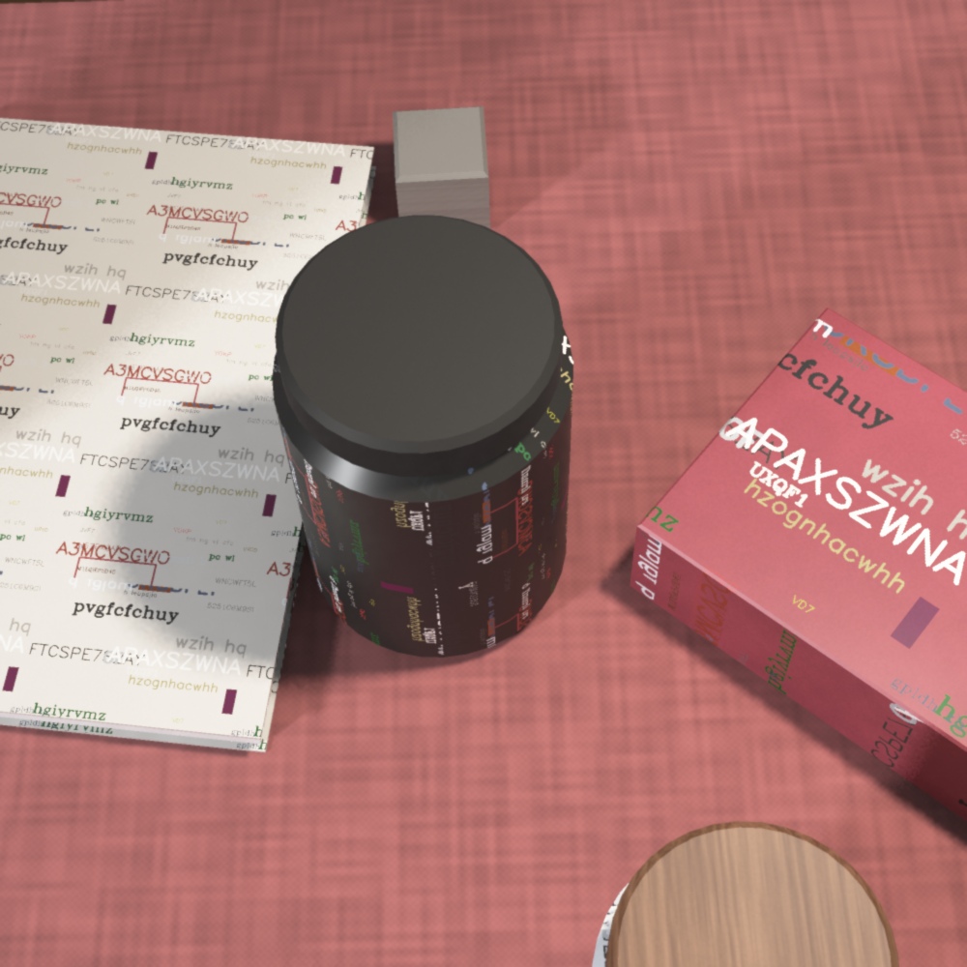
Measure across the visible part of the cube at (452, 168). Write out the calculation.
Actual size ≈ 2.9 cm
Endpoints: (396, 172), (487, 167)
Size in the image = √((487 − 396)² + (172 − 167)²) = 91 px
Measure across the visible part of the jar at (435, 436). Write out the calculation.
Actual size ≈ 7.2 cm
Endpoints: (280, 430), (570, 442)
Size in the image = √((570 − 280)² + (442 − 430)²) = 290 px
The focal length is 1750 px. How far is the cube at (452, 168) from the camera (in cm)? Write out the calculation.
Depth = focal length × actual size ÷ size in the image = 1750 × 2.9 ÷ 91 = 55.8 cm
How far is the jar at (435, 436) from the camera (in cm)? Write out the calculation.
Depth = focal length × actual size ÷ size in the image = 1750 × 7.2 ÷ 290 = 43.4 cm
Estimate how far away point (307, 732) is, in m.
0.49
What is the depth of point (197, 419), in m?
0.53
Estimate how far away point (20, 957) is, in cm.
46.0
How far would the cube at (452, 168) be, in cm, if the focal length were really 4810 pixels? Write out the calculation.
Depth = focal length × actual size ÷ size in the image = 4810 × 2.9 ÷ 91 = 153.3 cm
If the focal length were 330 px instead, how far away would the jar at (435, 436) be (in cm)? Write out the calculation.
Depth = focal length × actual size ÷ size in the image = 330 × 7.2 ÷ 290 = 8.2 cm
